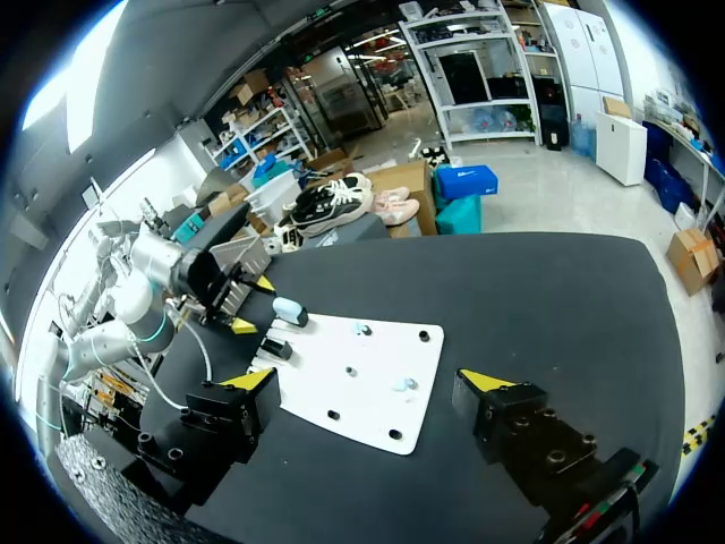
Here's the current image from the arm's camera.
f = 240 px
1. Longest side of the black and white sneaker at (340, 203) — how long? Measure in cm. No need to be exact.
I make the black and white sneaker at (340, 203) about 29 cm.
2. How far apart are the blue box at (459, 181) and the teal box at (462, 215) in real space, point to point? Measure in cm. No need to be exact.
My estimate is 20 cm.
